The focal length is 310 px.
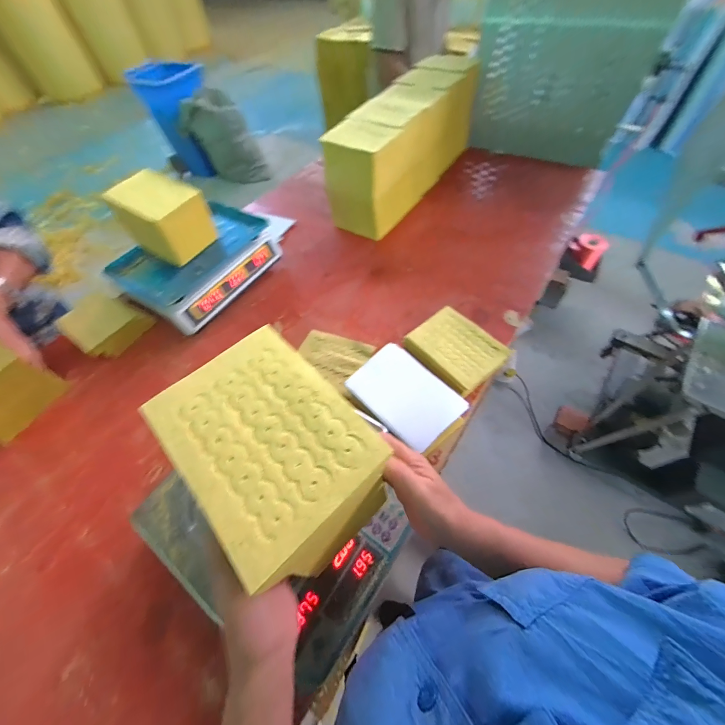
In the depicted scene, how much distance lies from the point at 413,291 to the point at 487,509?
1170mm

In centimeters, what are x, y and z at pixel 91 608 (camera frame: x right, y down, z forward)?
(-39.4, 35.7, 44.7)

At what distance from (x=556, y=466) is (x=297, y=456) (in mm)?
1423

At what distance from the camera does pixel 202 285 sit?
68.5 centimetres

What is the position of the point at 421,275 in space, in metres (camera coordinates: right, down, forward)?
(0.142, -0.210, 0.740)

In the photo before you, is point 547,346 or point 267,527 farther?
point 547,346

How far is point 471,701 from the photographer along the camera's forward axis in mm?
200

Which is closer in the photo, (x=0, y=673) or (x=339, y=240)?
(x=0, y=673)

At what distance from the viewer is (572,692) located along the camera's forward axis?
181 millimetres

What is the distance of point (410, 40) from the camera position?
1.141 m

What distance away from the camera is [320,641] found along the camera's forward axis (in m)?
0.368

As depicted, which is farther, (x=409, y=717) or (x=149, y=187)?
(x=149, y=187)

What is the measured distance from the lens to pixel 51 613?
443 millimetres

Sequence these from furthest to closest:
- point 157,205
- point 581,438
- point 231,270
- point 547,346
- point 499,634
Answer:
1. point 547,346
2. point 581,438
3. point 231,270
4. point 157,205
5. point 499,634

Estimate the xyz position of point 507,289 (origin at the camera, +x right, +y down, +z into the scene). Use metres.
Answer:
(0.343, -0.174, 0.728)

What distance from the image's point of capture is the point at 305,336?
0.685m

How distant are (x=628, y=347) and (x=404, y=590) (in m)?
1.388

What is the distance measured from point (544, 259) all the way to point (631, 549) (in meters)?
1.167

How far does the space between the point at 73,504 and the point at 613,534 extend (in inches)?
65.59

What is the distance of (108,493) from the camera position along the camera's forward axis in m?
0.525

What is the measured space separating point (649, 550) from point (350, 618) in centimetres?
138.1

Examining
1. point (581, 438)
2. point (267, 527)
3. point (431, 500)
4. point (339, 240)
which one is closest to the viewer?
point (267, 527)

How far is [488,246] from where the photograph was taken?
29.34 inches
